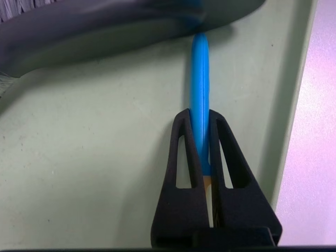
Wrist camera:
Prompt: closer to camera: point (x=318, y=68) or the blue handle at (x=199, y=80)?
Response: Point (x=318, y=68) and the blue handle at (x=199, y=80) differ in depth, and the closer of them is the blue handle at (x=199, y=80).

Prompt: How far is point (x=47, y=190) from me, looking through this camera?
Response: Point (x=47, y=190) appears at a camera distance of 0.144 metres.

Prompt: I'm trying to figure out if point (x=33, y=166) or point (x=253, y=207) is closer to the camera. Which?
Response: In the depth comparison of point (x=33, y=166) and point (x=253, y=207), the closer one is point (x=253, y=207).

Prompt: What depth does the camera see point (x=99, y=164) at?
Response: In this image, the depth of point (x=99, y=164) is roughly 0.143 metres.

